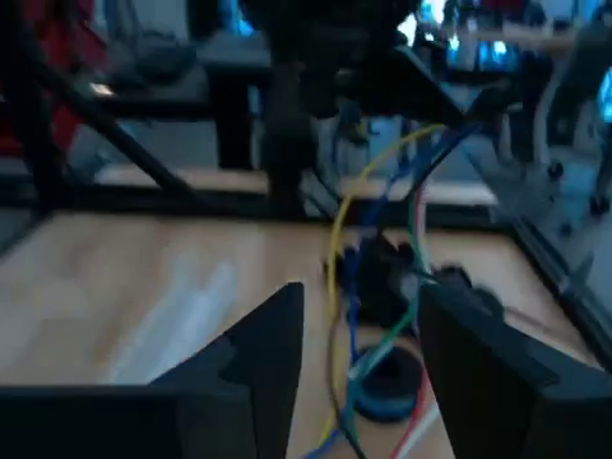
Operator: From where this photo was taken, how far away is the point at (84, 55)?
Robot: 232.1 cm
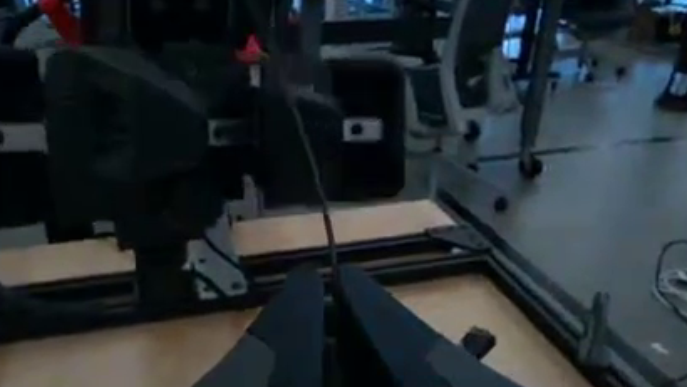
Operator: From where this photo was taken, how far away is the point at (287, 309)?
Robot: 8.3 cm
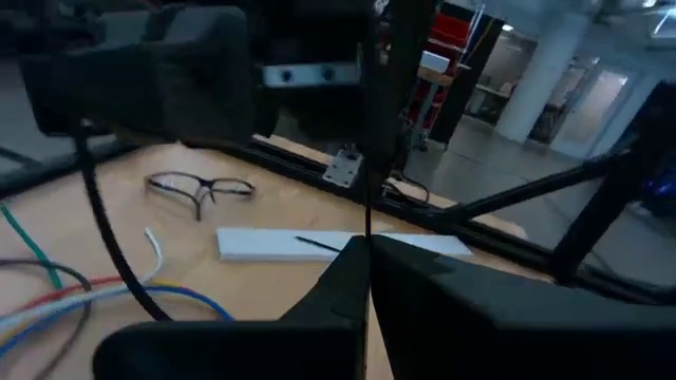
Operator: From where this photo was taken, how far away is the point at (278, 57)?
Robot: 16.3 cm
